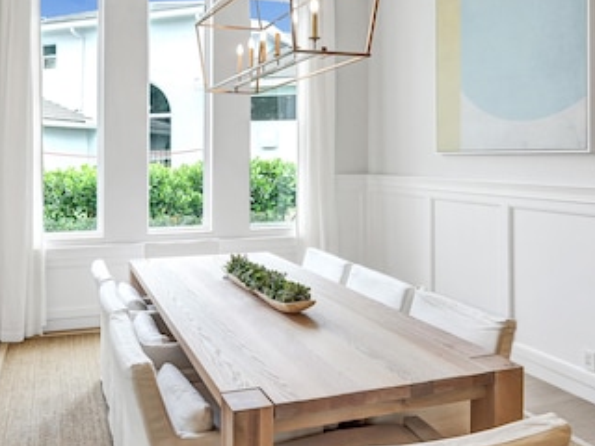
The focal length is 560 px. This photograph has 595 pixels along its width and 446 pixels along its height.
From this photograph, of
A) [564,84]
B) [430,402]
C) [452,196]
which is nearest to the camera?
[430,402]

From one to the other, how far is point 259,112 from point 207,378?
3.41 metres

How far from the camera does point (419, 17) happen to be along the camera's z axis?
4309mm

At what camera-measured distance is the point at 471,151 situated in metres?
3.81

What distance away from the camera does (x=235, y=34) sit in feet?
14.6

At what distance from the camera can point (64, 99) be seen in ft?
13.6

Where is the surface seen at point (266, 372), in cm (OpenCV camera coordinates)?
(-9, 41, 163)

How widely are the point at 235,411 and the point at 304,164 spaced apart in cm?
345

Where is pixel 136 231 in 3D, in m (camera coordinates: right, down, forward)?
(-1.26, 0.05, 4.31)

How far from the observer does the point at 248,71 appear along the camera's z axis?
2353mm

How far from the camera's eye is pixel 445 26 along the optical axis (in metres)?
4.00

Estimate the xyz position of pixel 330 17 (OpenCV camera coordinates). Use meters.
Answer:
(0.26, -1.73, 4.63)

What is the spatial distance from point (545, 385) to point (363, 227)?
2.06 m

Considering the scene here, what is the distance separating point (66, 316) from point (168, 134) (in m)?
1.59

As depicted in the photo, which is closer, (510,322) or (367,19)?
(510,322)

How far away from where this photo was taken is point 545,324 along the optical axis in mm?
3429

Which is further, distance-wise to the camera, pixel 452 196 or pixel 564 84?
pixel 452 196

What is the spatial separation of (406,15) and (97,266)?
10.3 feet

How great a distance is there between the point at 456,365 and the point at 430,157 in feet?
9.16

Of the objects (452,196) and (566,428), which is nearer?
(566,428)

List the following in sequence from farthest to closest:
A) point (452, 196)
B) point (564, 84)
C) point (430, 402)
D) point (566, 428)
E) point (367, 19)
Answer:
point (367, 19), point (452, 196), point (564, 84), point (430, 402), point (566, 428)

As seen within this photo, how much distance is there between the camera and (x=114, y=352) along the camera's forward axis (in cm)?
176

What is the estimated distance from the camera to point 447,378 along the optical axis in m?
1.64
